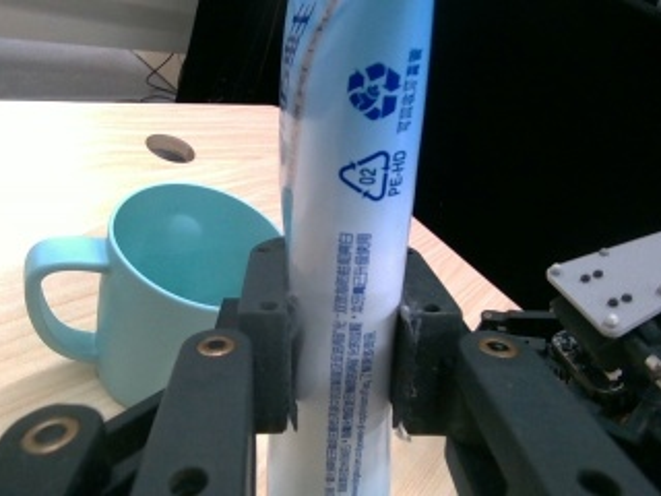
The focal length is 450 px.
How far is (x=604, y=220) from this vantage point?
100.6 cm

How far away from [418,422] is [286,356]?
0.028m

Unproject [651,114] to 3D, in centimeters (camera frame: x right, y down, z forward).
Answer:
(61.7, -25.8, 92.2)

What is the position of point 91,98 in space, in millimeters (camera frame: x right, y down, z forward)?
(-952, -599, 1692)

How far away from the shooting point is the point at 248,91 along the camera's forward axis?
1.476m

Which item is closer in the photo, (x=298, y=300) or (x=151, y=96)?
(x=298, y=300)

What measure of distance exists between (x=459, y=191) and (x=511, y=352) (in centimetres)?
112.8

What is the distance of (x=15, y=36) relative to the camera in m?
1.274

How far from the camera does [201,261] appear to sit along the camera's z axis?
0.256 m

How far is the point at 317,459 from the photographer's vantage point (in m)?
0.089

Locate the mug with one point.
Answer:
[162,280]

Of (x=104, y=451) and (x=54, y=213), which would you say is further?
(x=54, y=213)

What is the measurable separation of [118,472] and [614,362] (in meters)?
0.275

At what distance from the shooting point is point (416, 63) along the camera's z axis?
0.229 ft

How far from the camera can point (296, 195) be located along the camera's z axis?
0.079 m

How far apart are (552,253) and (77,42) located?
1.577 m

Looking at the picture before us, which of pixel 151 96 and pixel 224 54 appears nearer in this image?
pixel 224 54

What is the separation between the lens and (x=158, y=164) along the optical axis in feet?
1.338
